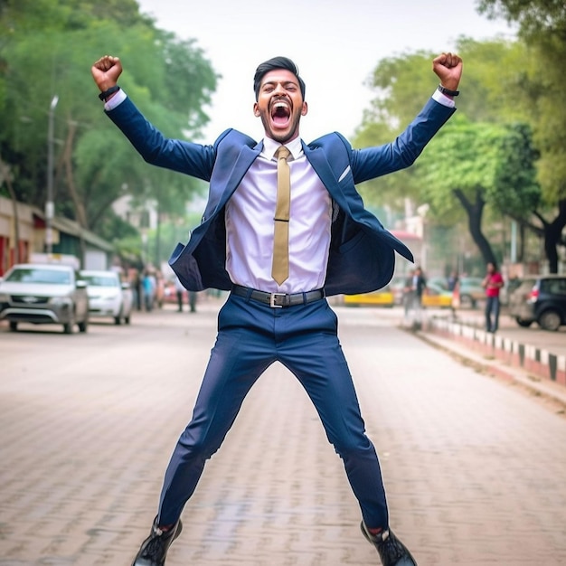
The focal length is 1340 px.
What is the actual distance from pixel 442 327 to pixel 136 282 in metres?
21.4

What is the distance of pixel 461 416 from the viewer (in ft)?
41.5

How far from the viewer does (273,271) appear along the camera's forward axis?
16.8ft

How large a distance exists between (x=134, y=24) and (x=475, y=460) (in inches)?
2140

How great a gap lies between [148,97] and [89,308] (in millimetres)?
16243

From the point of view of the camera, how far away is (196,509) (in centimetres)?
720

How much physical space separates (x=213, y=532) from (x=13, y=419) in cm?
542

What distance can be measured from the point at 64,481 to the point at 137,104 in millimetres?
40034

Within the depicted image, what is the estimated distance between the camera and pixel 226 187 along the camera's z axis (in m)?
5.04

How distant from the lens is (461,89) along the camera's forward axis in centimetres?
5897

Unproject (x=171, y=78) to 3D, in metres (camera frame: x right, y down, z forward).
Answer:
(-5.06, -9.27, 60.53)

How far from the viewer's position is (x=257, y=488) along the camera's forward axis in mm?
7867

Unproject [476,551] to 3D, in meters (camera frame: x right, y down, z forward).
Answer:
(0.89, 1.23, 6.15)

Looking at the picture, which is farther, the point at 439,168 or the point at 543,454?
the point at 439,168

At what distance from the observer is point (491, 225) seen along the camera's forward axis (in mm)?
78875

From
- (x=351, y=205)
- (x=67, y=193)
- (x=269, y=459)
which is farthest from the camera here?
(x=67, y=193)

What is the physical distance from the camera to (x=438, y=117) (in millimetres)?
5199

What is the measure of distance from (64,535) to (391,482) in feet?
8.50

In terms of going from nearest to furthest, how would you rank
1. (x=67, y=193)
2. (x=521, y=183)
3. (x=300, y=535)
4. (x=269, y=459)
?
(x=300, y=535), (x=269, y=459), (x=521, y=183), (x=67, y=193)

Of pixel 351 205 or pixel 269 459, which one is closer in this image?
pixel 351 205

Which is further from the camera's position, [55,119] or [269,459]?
[55,119]

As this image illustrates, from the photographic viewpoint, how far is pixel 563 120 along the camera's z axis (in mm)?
36344

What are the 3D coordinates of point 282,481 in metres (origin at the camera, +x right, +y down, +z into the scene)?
(0.00, 1.21, 8.16)
